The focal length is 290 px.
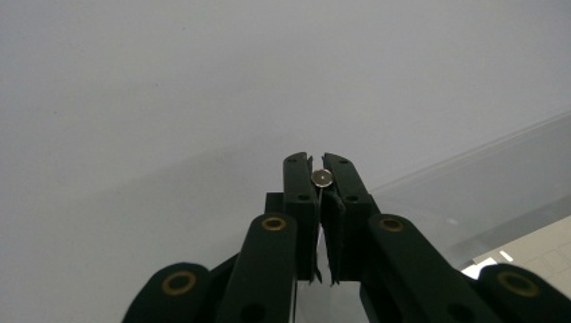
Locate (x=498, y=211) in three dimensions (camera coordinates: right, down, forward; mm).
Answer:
(112, 26, 152)

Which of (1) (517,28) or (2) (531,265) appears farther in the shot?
(1) (517,28)

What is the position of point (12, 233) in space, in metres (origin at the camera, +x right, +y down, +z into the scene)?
(-0.125, 0.033, 0.133)

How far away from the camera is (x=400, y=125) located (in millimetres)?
172

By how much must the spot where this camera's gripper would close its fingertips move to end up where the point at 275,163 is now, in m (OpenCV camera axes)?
(-0.015, -0.007, 0.043)

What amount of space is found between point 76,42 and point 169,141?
9.8 centimetres

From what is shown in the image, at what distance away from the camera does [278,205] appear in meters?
0.090

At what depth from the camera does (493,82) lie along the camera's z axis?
0.628ft

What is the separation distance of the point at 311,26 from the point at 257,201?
5.14 inches

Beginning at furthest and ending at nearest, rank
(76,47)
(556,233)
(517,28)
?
(517,28) > (76,47) > (556,233)

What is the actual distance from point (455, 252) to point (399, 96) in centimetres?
9.6

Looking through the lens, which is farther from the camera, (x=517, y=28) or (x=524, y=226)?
(x=517, y=28)

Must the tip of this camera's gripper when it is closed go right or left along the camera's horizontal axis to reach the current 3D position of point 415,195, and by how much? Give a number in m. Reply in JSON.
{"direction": "right", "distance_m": 0.058}

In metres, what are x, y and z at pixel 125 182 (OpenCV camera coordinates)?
(-0.080, 0.010, 0.146)

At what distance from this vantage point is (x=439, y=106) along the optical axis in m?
0.179

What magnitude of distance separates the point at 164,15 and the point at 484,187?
22.5cm

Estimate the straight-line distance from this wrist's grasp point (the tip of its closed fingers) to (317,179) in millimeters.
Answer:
21

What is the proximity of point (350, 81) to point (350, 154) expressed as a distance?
0.051 metres

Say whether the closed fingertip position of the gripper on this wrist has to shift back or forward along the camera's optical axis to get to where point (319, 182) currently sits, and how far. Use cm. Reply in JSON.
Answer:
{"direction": "back", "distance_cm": 2.2}

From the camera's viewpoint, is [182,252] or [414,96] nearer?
[182,252]

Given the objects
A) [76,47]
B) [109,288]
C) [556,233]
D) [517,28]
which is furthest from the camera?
[517,28]

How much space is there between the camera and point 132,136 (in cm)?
15.7

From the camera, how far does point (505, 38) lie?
0.691 ft

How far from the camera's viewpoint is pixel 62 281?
12.6cm

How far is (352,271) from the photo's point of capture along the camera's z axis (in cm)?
8.1

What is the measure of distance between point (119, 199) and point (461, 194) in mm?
176

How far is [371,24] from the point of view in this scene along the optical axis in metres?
0.207
